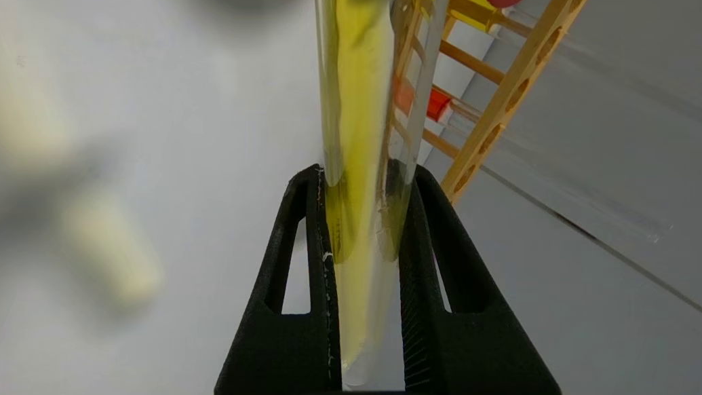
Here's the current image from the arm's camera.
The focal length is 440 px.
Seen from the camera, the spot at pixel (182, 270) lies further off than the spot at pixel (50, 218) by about 10 cm.
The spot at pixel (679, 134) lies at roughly 39 cm from the camera.
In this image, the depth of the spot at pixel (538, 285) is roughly 48 cm.
